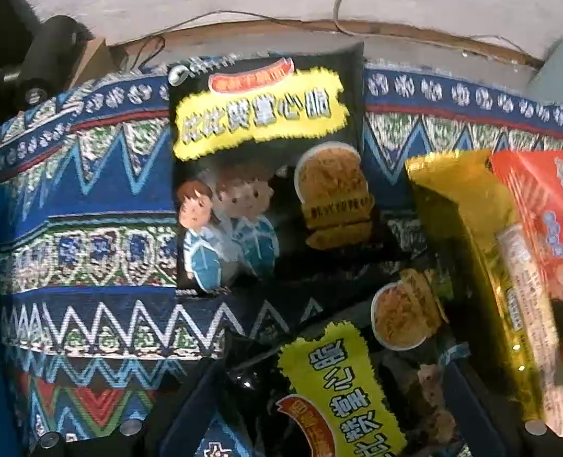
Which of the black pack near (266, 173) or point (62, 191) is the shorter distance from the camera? The closer one is the black pack near (266, 173).
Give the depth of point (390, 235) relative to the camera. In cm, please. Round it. About 11cm.
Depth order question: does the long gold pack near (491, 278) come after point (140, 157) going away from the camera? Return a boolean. False
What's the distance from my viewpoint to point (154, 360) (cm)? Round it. The depth is 12cm.
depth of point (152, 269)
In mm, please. 126mm from the camera.
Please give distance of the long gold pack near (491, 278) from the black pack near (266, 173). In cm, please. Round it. They're about 9cm apart.
